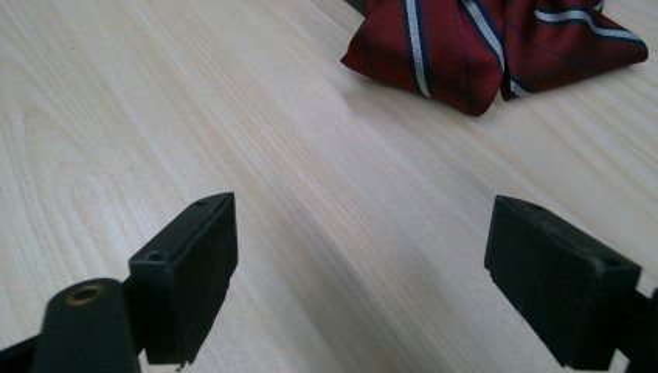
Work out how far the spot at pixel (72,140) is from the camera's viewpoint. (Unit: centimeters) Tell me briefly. Roughly 15.7 cm from the viewpoint.
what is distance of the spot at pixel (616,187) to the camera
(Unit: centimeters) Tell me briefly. Maybe 14.1 cm.
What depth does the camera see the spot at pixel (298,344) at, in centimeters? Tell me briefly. Close to 12.5 cm.
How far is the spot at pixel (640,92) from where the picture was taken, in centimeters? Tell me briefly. Maybe 15.5 cm.
